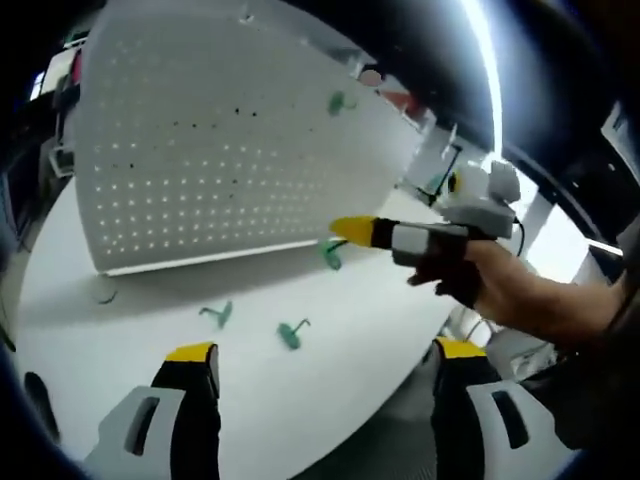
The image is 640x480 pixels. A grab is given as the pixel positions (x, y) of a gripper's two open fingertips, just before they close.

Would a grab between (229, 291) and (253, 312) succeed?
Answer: No

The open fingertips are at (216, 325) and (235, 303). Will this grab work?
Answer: Yes

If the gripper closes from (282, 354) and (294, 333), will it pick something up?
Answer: No

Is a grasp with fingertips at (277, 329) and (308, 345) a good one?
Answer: No

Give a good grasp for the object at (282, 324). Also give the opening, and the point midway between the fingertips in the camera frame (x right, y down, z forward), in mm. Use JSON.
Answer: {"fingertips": [[283, 321], [312, 338]], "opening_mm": 51, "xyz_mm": [-38, 129, 303]}

